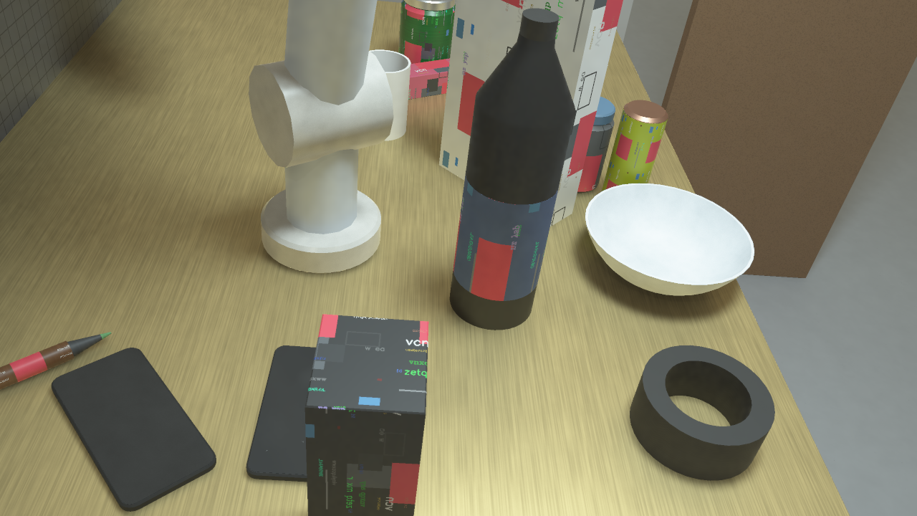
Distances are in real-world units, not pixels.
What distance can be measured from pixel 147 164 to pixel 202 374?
0.367 m

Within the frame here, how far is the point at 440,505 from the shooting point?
0.618m

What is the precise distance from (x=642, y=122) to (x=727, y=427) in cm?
38.7

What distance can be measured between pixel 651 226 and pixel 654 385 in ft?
0.995

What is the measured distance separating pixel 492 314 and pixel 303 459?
239 millimetres

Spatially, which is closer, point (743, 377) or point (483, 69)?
point (743, 377)

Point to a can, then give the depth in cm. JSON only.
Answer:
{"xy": [635, 143], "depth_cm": 91.2}

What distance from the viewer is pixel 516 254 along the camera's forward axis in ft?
2.374

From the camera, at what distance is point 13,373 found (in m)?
0.658

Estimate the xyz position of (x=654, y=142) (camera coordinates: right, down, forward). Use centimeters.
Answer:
(23.2, -13.7, 91.2)

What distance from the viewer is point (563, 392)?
2.384 ft

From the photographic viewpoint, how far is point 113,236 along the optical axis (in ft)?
2.740

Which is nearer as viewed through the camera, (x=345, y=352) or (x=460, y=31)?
(x=345, y=352)

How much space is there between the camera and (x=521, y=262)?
73.2cm

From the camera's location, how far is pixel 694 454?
0.648 metres

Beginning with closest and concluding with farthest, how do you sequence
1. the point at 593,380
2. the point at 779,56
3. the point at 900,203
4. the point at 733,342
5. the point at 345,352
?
the point at 345,352
the point at 593,380
the point at 733,342
the point at 779,56
the point at 900,203

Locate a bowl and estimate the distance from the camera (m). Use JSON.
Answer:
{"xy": [668, 239], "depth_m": 0.929}

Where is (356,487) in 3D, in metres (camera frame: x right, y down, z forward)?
(-0.062, 0.139, 0.468)

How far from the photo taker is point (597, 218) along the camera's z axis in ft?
2.945
